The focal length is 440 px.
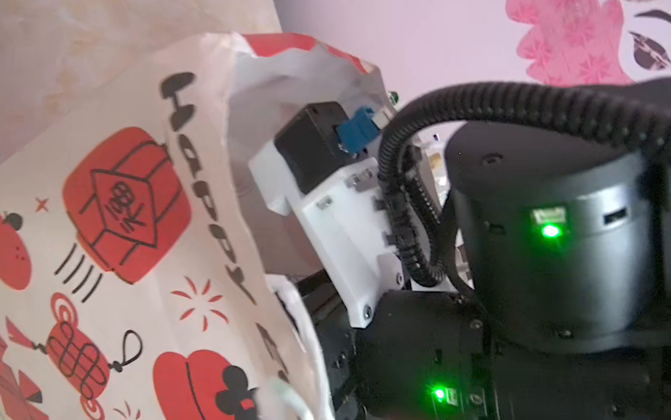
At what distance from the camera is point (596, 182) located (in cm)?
11.0

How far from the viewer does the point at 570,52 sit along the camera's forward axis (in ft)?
1.85

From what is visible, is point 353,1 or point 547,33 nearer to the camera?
point 547,33

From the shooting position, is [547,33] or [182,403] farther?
[547,33]

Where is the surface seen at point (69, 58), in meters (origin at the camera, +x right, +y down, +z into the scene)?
(-0.225, -0.118, 0.362)

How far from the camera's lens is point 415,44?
649mm

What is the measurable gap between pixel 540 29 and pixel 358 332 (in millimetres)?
521

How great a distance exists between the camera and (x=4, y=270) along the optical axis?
20.0cm

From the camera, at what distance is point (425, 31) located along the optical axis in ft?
2.10

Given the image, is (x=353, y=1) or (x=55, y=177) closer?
(x=55, y=177)

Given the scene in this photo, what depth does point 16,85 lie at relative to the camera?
0.32m

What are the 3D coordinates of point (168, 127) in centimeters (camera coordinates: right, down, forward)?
(-5.4, -2.5, 14.0)

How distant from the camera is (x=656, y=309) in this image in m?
0.13

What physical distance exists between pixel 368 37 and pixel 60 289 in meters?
0.59

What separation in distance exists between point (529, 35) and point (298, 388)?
0.57 metres

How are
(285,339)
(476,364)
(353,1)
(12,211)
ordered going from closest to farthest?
(285,339)
(476,364)
(12,211)
(353,1)

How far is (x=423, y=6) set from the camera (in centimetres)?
63.5

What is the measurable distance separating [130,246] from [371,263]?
0.313 feet

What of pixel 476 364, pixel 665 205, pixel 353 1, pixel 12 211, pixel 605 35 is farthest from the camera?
pixel 353 1

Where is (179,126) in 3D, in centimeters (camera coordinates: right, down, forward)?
(-5.0, -2.5, 13.7)

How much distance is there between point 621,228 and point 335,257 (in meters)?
0.09

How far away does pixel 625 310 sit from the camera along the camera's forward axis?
0.414ft

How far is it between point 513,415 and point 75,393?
0.20 meters
